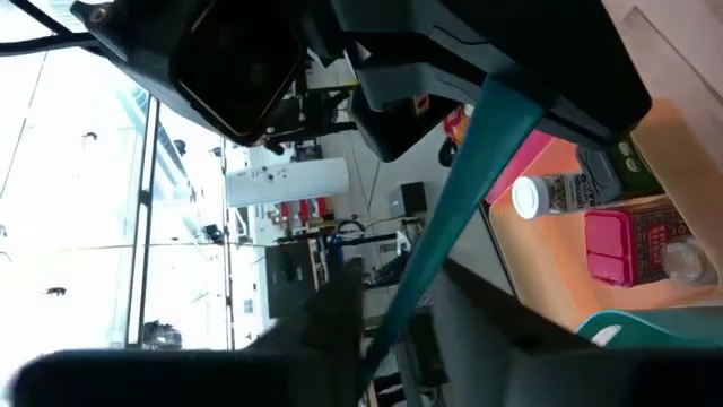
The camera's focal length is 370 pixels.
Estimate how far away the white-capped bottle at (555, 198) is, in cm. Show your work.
Real size ≈ 4.1 cm
Edge pixels: (551, 174), (558, 214)
Size in the image = √((558 - 551)² + (214 - 174)²) = 41 px
Distance = focal length × real size / size in the image = 370 × 4.1 / 41 = 37.0 cm
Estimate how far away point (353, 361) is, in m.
0.07
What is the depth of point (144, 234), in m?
3.96
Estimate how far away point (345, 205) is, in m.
4.94
